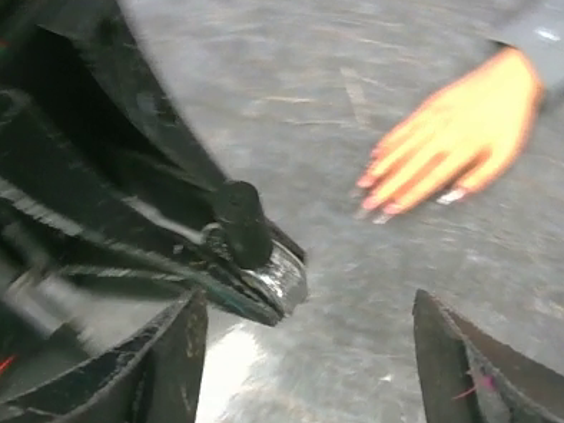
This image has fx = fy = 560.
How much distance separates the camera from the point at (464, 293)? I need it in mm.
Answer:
446 mm
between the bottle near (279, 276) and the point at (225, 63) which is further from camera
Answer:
The point at (225, 63)
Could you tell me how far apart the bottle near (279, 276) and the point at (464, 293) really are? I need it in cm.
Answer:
29.5 cm
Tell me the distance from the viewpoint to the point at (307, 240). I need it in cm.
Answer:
48.1 cm
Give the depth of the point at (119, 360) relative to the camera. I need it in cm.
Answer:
9.9 cm
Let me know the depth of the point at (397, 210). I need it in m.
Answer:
0.457 m
